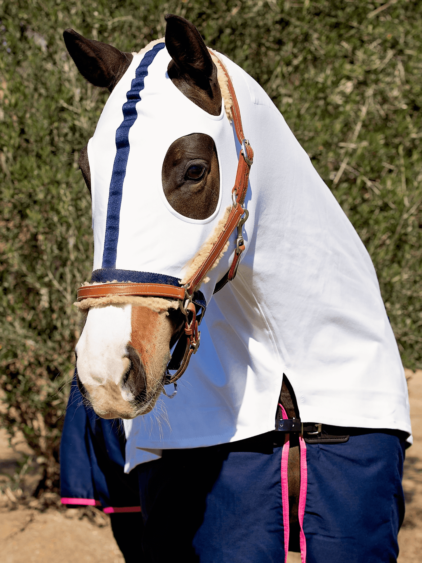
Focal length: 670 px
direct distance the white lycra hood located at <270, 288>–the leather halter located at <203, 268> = 0.20 m.
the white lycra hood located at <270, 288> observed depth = 1.25 m.
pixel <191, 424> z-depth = 1.33 m.
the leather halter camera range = 1.10 m.
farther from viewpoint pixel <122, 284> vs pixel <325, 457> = Pixel <325, 457>.
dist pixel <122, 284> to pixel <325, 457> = 0.56 m.
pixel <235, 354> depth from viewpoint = 1.33 m.
